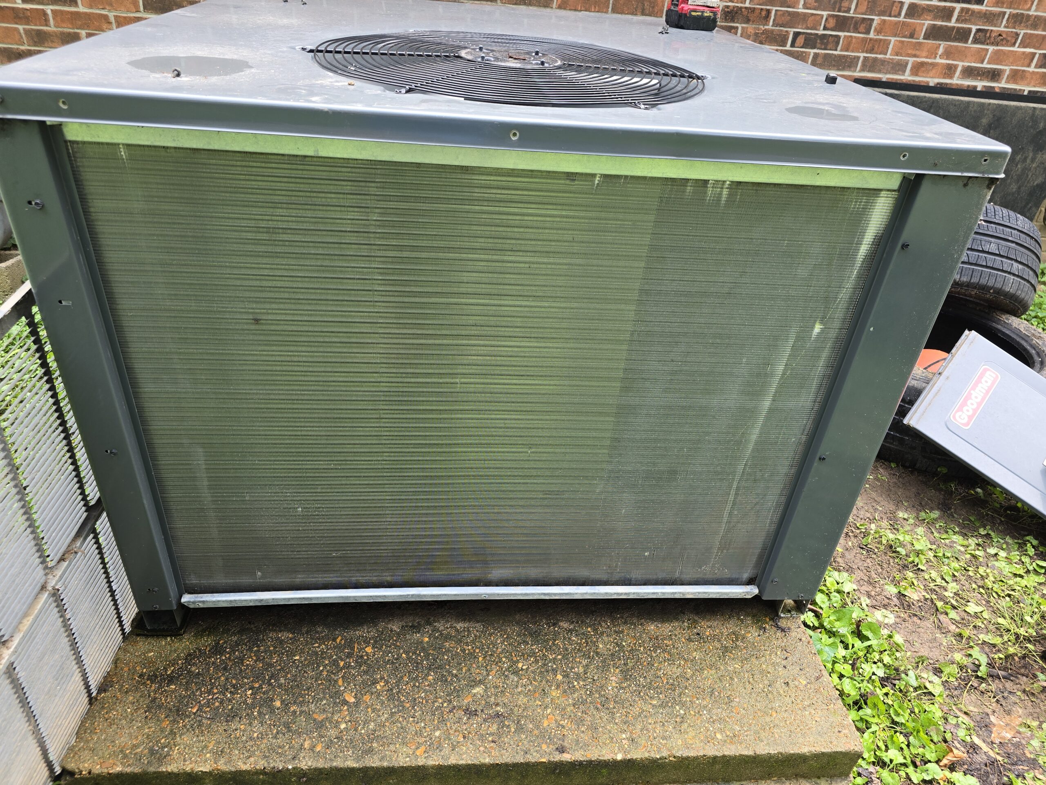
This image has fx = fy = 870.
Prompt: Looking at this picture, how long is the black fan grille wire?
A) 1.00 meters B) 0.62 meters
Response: B

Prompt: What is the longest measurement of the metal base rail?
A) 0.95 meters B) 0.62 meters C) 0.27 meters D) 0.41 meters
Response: A

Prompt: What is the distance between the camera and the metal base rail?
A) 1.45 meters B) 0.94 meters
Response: A

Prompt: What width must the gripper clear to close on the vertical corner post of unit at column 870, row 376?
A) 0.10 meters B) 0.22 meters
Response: A

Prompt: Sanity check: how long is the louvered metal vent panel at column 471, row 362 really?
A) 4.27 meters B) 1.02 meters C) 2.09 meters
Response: B

